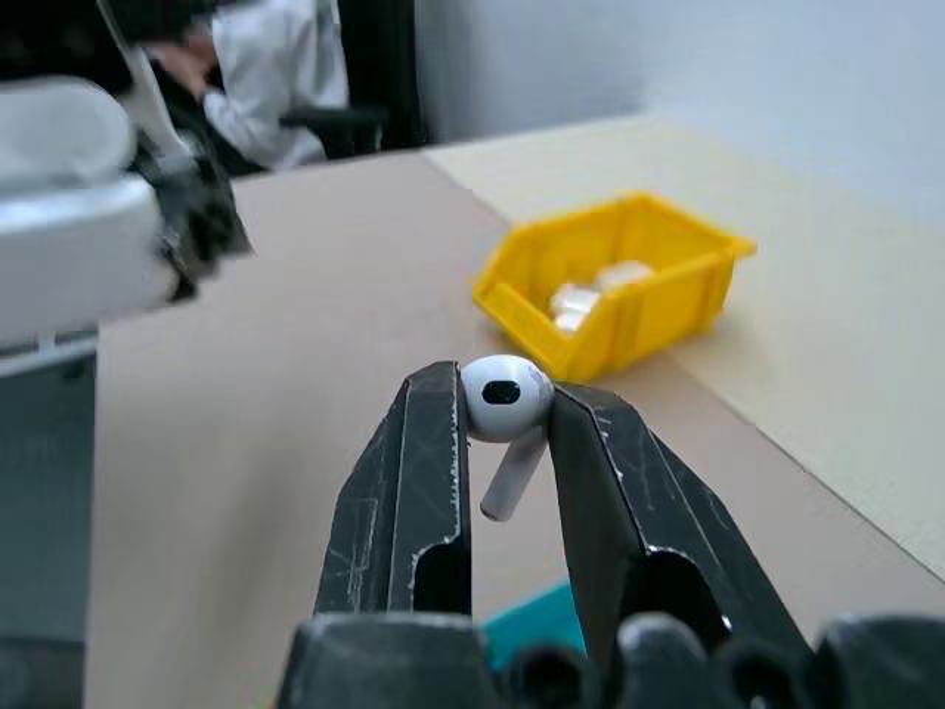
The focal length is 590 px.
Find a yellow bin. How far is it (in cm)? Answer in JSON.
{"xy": [638, 318], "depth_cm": 37.6}
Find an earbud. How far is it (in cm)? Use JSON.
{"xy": [510, 395], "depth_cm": 9.7}
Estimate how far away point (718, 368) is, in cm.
40.6
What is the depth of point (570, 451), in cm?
8.3
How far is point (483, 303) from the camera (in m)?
0.43
